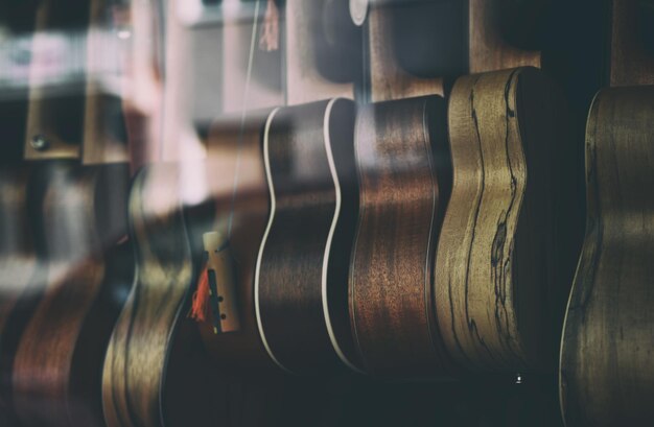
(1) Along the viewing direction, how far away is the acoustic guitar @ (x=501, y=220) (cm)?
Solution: approx. 140.9 cm
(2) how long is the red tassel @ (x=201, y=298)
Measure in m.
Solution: approx. 0.061 m
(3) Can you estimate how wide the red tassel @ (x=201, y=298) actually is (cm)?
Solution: approx. 1.6 cm
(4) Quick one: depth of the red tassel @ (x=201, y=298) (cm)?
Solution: approx. 155.8 cm
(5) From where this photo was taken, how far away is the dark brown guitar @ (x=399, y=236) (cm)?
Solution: approx. 147.9 cm
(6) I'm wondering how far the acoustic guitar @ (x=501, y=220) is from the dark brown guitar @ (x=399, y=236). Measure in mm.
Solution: approx. 122 mm
